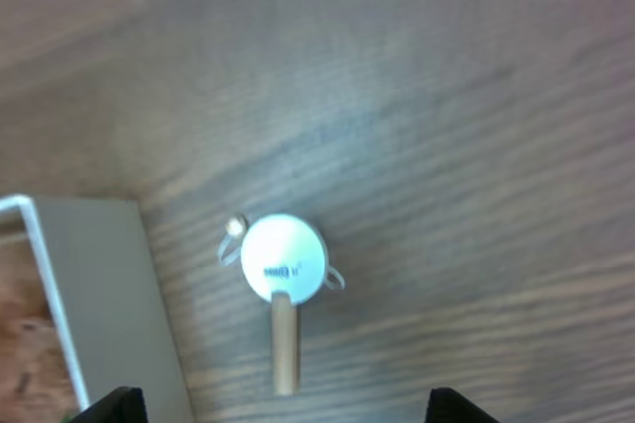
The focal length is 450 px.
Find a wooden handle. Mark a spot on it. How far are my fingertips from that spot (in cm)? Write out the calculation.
Where the fingertips would meet: at (276, 414), depth ≈ 9.5 cm
Wooden handle: at (286, 329), depth ≈ 25.7 cm
Forward = object depth − fingertip depth = 25.7 − 9.5 = 16.2 cm
Right of the fingertips ≈ 0.5 cm
Down from the fingertips ≈ 1.1 cm
Straight-line distance = √(forward² + right² + down²) = √(16.2² + 0.5² + 1.1²) = 16.2 cm
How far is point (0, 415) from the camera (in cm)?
17.6
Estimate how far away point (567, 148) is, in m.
0.246
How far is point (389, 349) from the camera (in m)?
0.265
